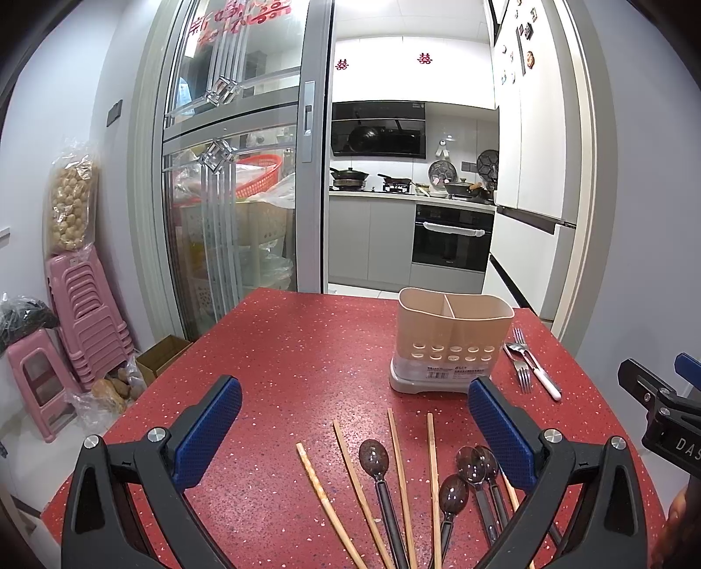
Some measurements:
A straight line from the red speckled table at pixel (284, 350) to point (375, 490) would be 29.7 cm long.
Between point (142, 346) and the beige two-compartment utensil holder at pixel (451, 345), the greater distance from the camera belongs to point (142, 346).
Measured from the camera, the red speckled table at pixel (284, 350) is 46.3 cm away.
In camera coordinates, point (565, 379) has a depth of 36.4 cm.
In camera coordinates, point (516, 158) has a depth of 89.7 cm.
